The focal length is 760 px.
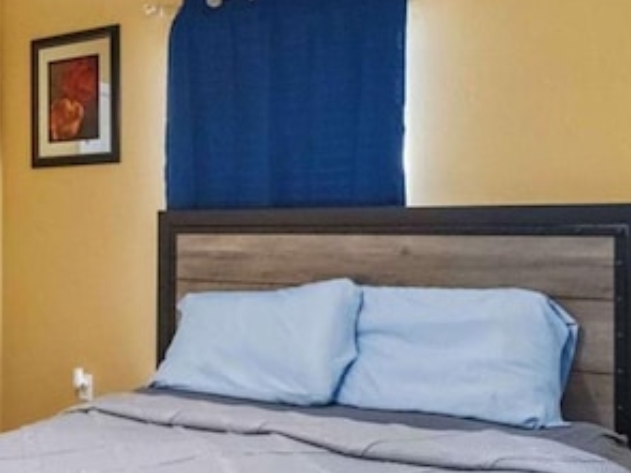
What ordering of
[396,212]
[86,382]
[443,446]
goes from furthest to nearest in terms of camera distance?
[86,382] → [396,212] → [443,446]

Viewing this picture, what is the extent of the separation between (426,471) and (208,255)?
4.40 feet

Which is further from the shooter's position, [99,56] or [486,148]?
[99,56]

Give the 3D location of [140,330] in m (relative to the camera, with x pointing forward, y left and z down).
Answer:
(3.04, 0.72, 0.39)

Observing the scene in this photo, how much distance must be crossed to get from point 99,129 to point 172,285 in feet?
2.59

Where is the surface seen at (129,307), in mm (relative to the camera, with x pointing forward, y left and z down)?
(3059, 768, 292)

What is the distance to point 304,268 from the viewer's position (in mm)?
2601

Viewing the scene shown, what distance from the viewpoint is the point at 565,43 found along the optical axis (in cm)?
242

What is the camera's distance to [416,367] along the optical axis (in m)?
2.21

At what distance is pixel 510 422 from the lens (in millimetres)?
2041

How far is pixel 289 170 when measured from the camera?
271 centimetres

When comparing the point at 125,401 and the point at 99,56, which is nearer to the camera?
the point at 125,401

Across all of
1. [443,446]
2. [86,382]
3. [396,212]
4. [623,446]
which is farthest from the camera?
[86,382]

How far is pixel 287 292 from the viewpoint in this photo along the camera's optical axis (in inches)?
96.6

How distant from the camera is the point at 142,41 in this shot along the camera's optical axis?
303 centimetres

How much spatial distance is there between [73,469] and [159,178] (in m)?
1.63

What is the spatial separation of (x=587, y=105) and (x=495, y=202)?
1.23 feet

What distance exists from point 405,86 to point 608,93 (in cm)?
59

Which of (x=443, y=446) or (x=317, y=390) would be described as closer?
(x=443, y=446)

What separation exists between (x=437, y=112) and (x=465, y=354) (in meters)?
0.83

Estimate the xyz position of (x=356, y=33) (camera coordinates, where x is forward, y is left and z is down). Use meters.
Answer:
(2.62, -0.12, -0.68)

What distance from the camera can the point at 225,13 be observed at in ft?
9.24

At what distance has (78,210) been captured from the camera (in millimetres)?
3168
